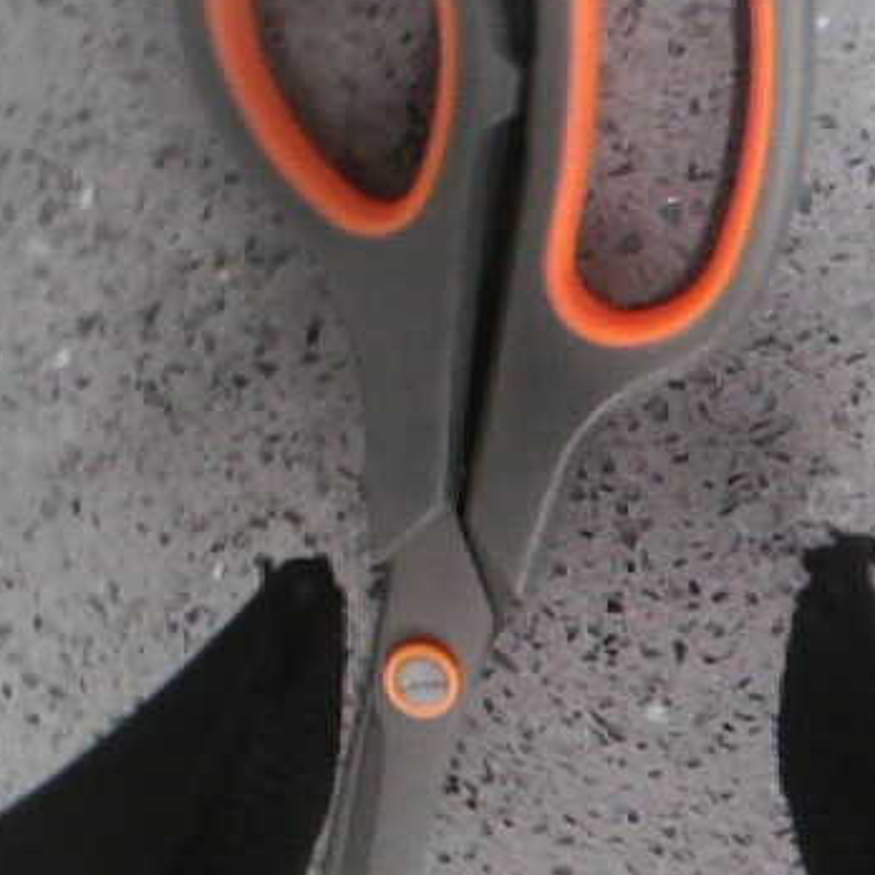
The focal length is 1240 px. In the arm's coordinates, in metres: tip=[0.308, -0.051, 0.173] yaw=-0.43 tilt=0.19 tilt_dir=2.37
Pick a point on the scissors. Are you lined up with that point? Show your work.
Scissors: pixel (490, 250)
Going straight down, the gripper lands at: (633, 424)
Error right in the image ≈ -0.019 m
Error up in the image ≈ 0.025 m
Image right, in the arm's axes = (cos(yaw), sin(yaw)) = (cos(-0.43), sin(-0.43)) = (0.909, -0.417)
Image up, in the arm's axes = (-sin(yaw), cos(yaw)) = (0.417, 0.909)
Move = error right × image right + error up × image up = -0.019 × (0.909, -0.417) + 0.025 × (0.417, 0.909) = (-0.007, 0.031) m
New position = tip + move = (0.308, -0.051) + (-0.007, 0.031) = (0.301, -0.020) m
Distance to move = √((-0.007)² + 0.031²) = 0.032 m
Lined up (within 0.02 m)? 0.032 ≥ 0.02, so no
